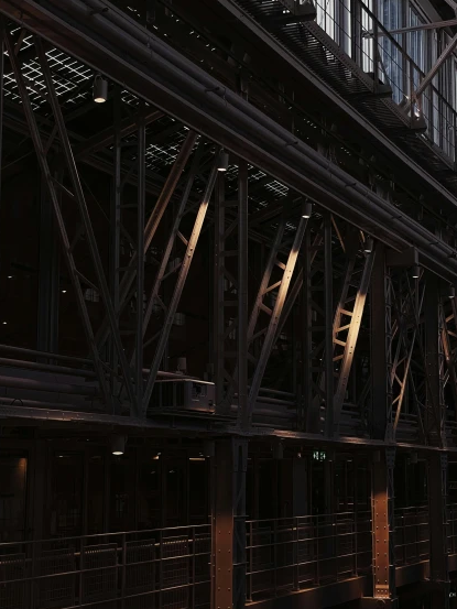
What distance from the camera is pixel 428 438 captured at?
32.2m

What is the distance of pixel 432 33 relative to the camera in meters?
36.3

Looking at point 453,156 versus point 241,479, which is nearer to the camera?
point 241,479

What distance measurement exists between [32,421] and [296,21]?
10140 millimetres

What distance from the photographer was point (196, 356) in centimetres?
2915

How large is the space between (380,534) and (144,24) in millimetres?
14054

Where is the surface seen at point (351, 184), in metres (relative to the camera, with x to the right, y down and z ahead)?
(2.84, -2.77, 24.98)

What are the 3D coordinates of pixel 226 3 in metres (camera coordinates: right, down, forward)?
(-0.04, -5.39, 19.48)

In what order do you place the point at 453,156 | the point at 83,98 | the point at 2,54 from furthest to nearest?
the point at 453,156
the point at 83,98
the point at 2,54

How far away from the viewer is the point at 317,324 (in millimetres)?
40492

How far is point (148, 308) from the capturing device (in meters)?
17.9

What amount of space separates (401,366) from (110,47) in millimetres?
32786

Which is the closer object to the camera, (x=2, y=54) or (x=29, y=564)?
(x=2, y=54)

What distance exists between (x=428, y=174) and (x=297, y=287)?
26.1ft

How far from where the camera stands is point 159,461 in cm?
2676

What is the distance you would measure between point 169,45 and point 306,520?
65.5 feet

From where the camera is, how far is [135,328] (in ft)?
58.0

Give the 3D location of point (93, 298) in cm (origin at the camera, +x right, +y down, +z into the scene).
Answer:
(-302, -12, 2432)

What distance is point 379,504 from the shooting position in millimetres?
26841

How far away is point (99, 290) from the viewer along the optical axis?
16.6 meters

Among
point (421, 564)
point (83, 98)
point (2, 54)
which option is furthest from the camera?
point (421, 564)

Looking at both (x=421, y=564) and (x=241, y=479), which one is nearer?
(x=241, y=479)

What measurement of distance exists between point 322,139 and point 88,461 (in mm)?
9107
